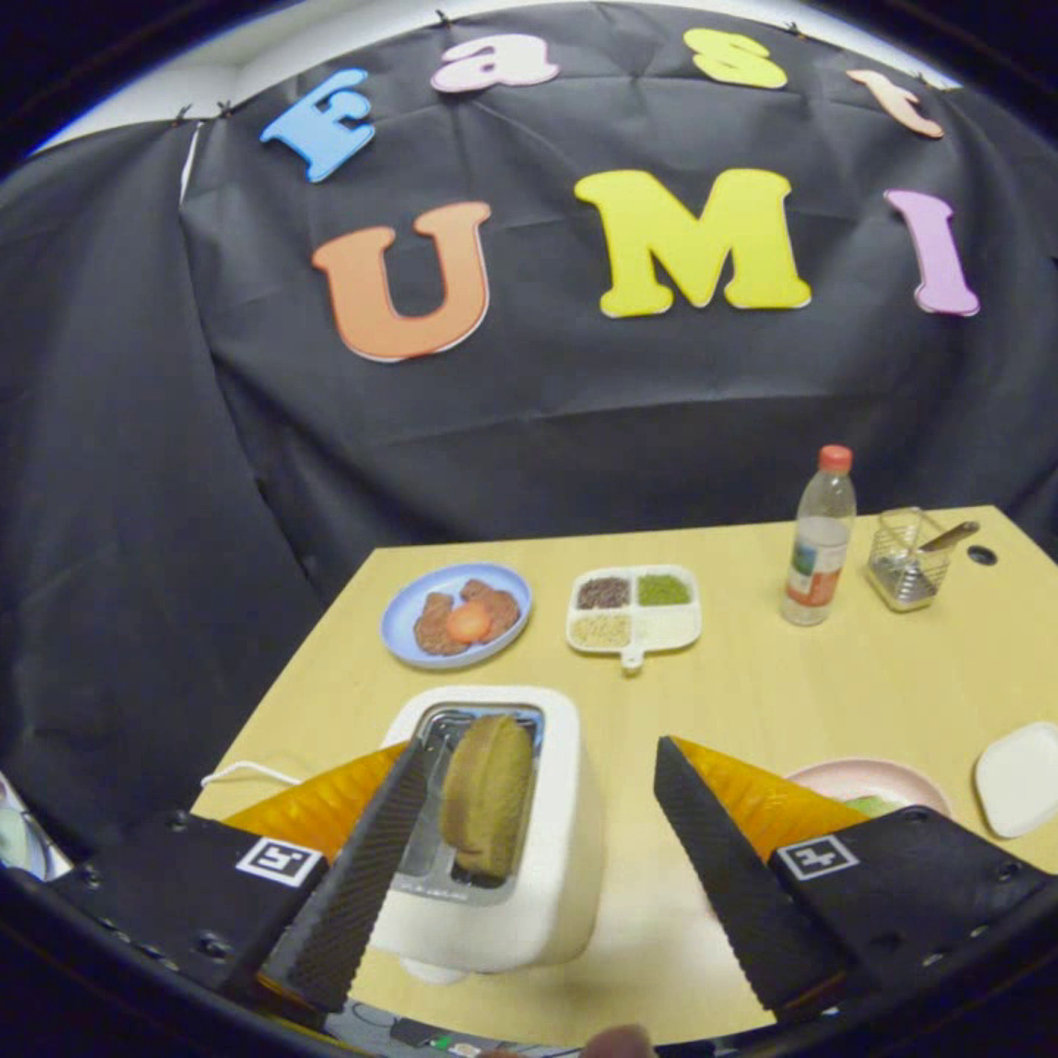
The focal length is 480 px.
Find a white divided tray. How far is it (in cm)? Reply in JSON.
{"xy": [679, 629], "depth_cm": 51.2}
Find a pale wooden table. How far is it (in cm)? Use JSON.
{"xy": [778, 691], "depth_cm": 41.7}
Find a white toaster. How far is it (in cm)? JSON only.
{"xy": [542, 883], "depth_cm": 15.9}
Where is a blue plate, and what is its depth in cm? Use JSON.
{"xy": [409, 595], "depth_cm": 64.9}
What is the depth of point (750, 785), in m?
0.102
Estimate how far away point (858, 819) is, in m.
0.074
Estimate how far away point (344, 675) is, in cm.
54.5
